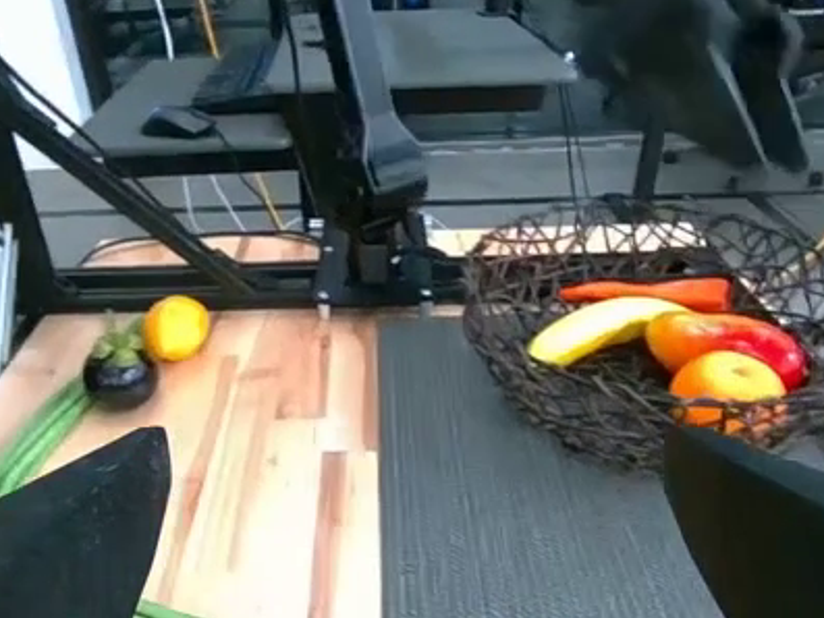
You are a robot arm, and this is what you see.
For the fingertips to be even with the basket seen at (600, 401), the arm must advance 12.3 inches.
The basket lies to the gripper's right.
